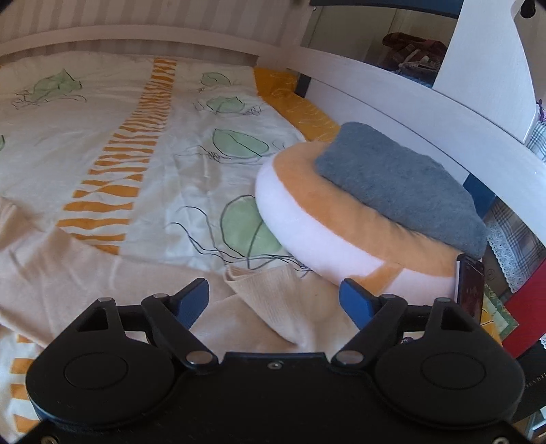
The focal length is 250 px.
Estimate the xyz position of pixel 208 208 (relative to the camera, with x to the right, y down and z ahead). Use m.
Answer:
(-0.086, -0.019, 0.315)

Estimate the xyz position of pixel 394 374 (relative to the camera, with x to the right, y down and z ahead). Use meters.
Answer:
(0.027, 0.035, 0.047)

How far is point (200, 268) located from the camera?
23.6cm

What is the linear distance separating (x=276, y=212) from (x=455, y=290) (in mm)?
229

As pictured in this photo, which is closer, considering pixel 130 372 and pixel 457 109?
pixel 130 372

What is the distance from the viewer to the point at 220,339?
0.173 m

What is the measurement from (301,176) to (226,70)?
85.0cm

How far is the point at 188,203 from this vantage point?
31.3 centimetres

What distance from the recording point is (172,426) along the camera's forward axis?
34 mm

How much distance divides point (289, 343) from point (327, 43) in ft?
4.535

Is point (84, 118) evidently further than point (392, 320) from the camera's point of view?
Yes

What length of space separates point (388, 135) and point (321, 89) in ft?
1.137

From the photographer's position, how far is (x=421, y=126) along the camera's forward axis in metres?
0.460

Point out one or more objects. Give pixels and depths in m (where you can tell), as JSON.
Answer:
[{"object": "dark phone", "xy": [471, 290]}, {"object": "folded grey cloth", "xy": [399, 184], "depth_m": 0.288}, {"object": "white bed rail", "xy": [427, 113], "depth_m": 0.440}]

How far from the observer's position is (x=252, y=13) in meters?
0.862

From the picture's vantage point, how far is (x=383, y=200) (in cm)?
27.3

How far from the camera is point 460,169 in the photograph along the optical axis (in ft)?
1.291

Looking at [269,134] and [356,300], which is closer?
[356,300]
